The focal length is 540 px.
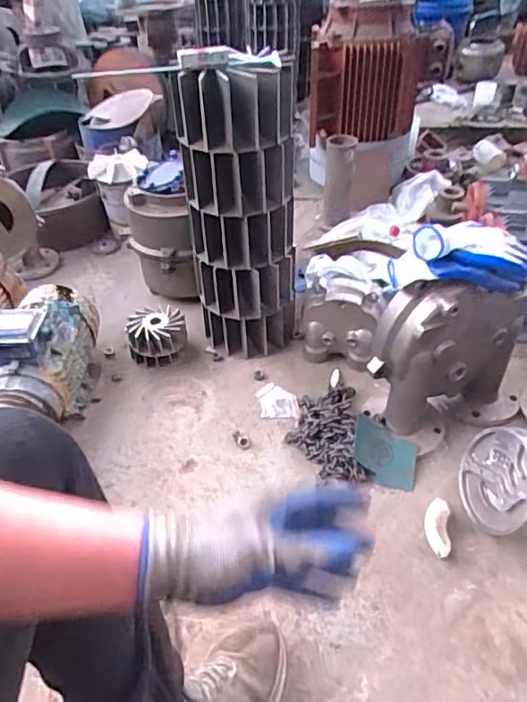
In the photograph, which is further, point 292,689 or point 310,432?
point 310,432

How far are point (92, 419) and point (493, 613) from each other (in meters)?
0.833

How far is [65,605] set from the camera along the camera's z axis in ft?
1.253

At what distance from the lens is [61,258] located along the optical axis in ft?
5.282

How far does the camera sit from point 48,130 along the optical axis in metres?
1.893

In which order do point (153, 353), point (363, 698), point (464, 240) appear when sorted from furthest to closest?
point (153, 353), point (464, 240), point (363, 698)

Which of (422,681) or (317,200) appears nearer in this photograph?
(422,681)

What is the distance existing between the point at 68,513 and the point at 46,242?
1.399 m

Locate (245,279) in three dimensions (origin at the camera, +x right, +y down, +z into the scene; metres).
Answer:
(-0.040, -0.155, 1.159)

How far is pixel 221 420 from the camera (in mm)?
1153

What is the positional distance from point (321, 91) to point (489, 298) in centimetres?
114.4

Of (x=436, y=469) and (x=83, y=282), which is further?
(x=83, y=282)

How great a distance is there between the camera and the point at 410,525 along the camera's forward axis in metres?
0.979

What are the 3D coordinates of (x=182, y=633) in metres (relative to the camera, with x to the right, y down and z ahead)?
(-0.130, 0.447, 0.845)

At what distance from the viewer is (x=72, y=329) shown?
3.665 ft

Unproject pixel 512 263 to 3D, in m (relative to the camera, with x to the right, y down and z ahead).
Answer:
(0.415, -0.147, 0.918)

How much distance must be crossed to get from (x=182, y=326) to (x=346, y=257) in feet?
1.447

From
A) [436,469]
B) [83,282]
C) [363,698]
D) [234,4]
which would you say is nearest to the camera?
[363,698]

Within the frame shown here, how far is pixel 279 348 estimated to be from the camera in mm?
1295

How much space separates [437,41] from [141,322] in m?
1.287

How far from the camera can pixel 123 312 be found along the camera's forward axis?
1421 mm

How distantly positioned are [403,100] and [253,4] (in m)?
0.930

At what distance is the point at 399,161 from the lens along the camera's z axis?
181.5 cm
